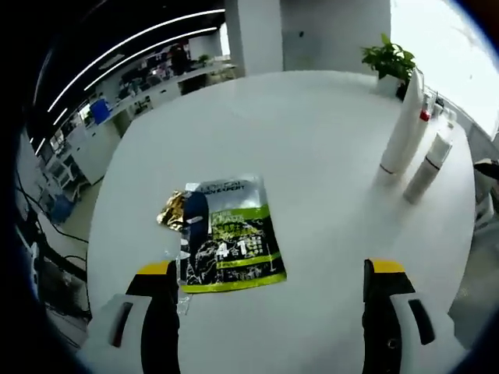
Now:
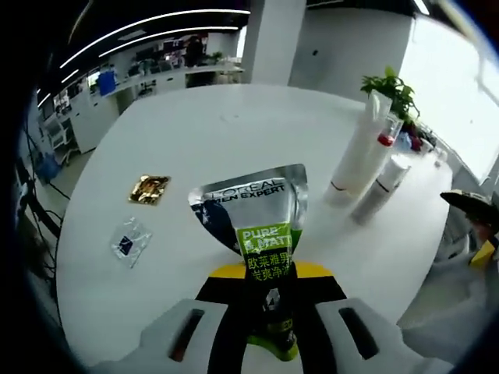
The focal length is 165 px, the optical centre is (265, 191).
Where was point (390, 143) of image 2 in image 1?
[428, 118]
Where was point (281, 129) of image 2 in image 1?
[305, 116]
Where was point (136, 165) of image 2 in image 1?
[156, 188]
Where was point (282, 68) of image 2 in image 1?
[273, 55]
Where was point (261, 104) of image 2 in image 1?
[272, 94]
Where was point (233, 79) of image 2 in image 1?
[226, 76]
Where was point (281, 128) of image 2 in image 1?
[303, 114]
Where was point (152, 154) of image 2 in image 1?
[171, 171]
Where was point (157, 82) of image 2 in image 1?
[150, 98]
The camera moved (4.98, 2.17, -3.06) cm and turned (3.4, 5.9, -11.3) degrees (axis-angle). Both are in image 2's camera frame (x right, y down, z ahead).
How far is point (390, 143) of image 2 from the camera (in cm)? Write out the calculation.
In image 1: (428, 118)
Lens distortion: too large to triangulate
Depth by eye: about 19.3 cm
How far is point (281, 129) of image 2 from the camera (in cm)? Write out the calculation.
In image 1: (305, 116)
Lens distortion: too large to triangulate
Depth by eye: about 42.9 cm
